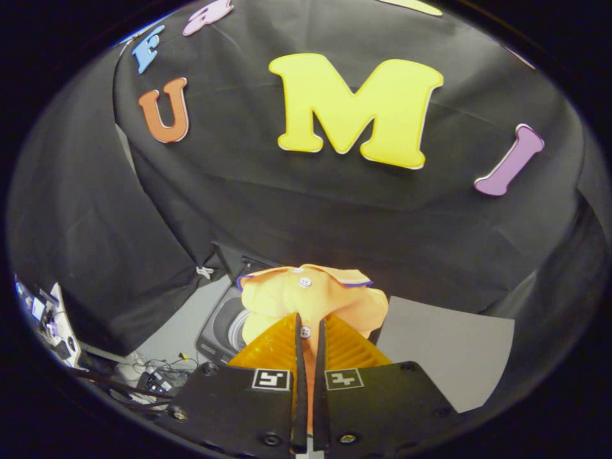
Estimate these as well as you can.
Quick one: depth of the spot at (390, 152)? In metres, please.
roughly 0.415 m
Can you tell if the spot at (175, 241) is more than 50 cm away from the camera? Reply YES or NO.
YES
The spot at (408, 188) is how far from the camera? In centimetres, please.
roughly 47.9 cm
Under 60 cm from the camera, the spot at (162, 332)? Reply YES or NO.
NO
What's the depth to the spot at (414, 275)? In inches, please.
roughly 29.4 in
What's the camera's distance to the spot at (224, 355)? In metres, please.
roughly 0.424 m
